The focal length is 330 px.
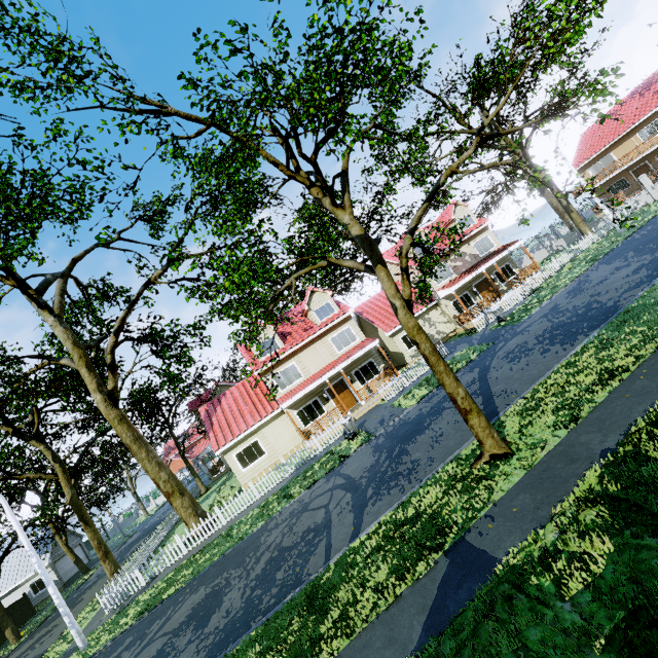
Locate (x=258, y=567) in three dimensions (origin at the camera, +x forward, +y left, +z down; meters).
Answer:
(10.89, 2.33, 7.88)

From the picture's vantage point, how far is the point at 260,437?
76.1ft

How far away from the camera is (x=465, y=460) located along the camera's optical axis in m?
8.90

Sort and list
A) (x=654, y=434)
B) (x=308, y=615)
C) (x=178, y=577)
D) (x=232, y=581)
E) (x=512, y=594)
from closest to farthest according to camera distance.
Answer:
1. (x=512, y=594)
2. (x=654, y=434)
3. (x=308, y=615)
4. (x=232, y=581)
5. (x=178, y=577)

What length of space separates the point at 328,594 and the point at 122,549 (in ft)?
130

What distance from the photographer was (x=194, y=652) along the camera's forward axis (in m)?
8.63

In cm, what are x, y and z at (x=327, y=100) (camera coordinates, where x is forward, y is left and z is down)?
(673, 3, -468)

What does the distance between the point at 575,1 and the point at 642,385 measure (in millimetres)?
7845

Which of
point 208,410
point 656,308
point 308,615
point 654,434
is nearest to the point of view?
point 654,434

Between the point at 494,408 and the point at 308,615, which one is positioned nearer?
the point at 308,615

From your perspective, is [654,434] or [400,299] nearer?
[654,434]

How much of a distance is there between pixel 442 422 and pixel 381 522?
505cm

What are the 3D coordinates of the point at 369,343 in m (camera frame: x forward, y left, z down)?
(22.81, -2.82, 1.03)

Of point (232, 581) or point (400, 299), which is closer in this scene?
point (400, 299)

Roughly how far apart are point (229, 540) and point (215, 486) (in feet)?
66.3

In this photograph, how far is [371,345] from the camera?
22875 millimetres

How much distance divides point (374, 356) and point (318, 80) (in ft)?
64.3

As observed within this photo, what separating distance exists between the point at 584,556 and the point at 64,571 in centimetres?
5073

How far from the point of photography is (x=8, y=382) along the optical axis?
19.8 m

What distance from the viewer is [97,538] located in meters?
22.7

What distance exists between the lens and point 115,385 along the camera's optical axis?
19.9 meters

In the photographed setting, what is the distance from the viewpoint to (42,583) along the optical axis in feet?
112

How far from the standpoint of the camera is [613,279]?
50.7 ft
